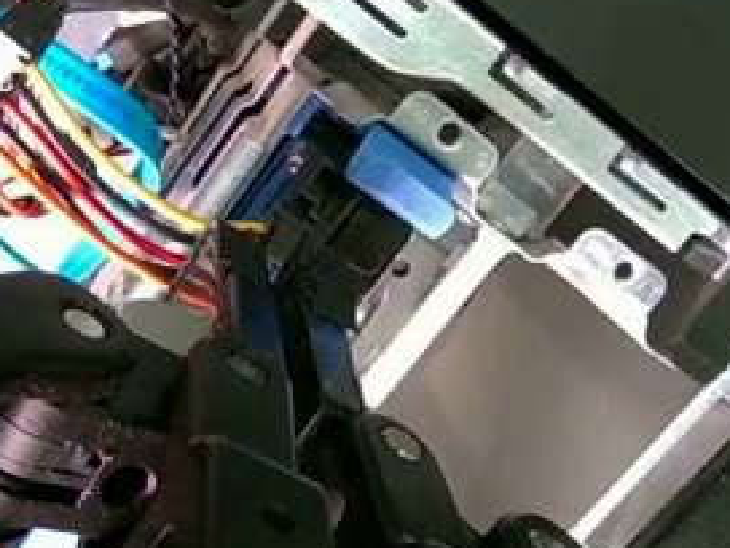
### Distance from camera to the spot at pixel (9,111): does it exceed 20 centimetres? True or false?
False

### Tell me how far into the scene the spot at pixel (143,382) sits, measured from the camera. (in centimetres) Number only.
11.3

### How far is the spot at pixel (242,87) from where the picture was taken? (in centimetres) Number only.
22.6

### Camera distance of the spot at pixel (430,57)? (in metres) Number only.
0.148

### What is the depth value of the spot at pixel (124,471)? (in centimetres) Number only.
10.6

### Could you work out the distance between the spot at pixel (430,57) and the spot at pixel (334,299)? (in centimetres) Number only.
3.8

